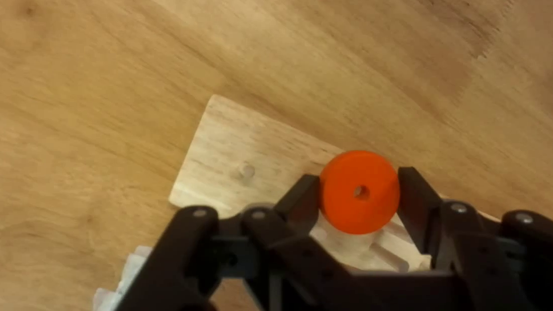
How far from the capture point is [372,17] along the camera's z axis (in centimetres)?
19.6

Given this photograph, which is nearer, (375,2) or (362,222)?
(362,222)

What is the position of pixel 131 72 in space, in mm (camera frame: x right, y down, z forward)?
(-65, -38, 168)

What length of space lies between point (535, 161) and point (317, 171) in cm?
15.0

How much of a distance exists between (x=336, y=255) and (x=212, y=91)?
4.35 inches

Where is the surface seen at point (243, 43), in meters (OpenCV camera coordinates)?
(-0.016, -0.055, 0.179)

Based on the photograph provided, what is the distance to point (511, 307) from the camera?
7.3cm

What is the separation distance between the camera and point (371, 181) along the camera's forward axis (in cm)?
15.9

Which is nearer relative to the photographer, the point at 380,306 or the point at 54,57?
the point at 380,306

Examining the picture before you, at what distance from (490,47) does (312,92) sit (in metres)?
0.117

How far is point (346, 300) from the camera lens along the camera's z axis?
3.01 inches

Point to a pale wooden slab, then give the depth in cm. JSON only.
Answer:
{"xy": [225, 150], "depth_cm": 17.3}

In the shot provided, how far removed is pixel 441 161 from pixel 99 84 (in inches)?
7.23

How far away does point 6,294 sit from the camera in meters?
0.162

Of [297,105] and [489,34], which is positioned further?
[489,34]

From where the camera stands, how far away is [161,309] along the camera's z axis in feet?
0.274

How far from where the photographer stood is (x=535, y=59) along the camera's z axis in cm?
22.5

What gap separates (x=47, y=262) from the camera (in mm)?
165

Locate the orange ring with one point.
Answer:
(360, 191)
